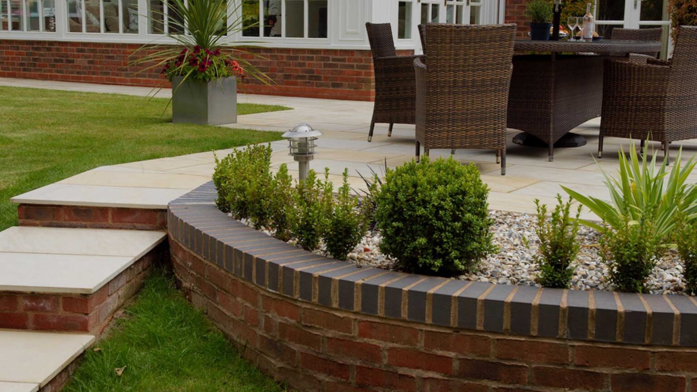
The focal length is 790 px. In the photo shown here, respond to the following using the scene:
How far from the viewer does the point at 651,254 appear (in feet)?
7.51

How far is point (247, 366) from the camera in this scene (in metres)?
2.65

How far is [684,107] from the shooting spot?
537 centimetres

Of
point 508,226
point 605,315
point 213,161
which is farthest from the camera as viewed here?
point 213,161

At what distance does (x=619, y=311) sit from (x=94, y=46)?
11.9 metres

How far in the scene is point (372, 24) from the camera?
6344 mm

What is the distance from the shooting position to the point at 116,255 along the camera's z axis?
3.10 m

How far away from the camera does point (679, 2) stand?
35.9ft

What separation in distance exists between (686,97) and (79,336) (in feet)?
14.1

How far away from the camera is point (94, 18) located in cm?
1262

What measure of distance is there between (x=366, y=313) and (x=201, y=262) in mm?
847

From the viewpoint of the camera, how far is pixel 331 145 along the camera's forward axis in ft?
19.8

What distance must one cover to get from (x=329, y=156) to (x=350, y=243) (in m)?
2.81

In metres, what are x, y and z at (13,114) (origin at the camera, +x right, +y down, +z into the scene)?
(-3.26, -0.79, 7.72)

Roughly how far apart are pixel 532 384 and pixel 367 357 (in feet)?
1.57

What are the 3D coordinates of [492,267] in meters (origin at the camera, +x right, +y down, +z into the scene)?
(0.47, 0.24, 2.60)

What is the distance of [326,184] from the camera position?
9.53 feet

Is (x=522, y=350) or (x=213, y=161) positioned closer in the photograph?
(x=522, y=350)

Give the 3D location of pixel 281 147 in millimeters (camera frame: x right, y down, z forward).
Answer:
(-493, -354, 5805)

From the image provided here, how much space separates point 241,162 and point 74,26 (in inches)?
418

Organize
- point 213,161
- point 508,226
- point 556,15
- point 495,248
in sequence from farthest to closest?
point 556,15 > point 213,161 > point 508,226 > point 495,248

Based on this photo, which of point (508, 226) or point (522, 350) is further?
point (508, 226)

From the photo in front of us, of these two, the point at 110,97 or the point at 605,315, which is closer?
the point at 605,315
